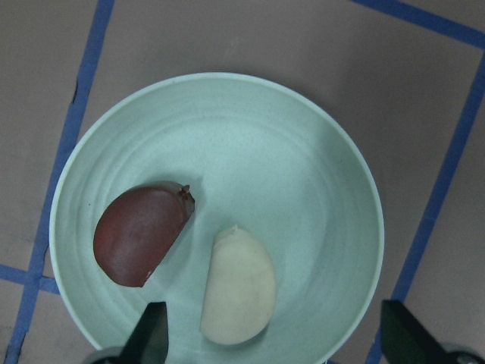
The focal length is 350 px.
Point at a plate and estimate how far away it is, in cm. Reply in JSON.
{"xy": [270, 166], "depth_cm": 22.6}
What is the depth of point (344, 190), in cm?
22.0
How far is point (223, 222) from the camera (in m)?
0.231
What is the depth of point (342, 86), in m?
0.223
